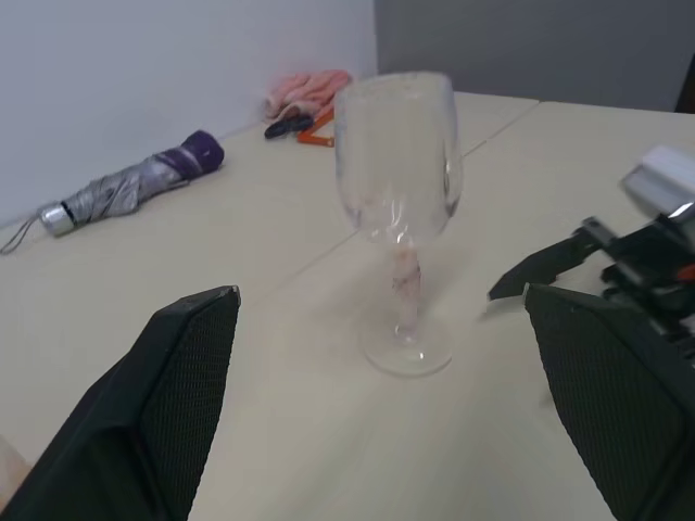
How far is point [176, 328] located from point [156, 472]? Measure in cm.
2.2 cm
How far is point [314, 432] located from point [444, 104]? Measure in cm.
19.5 cm
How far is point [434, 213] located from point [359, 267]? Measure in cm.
16.6 cm
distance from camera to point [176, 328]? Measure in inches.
2.9 in
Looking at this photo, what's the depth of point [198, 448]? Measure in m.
0.075 m
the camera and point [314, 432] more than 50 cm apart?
no
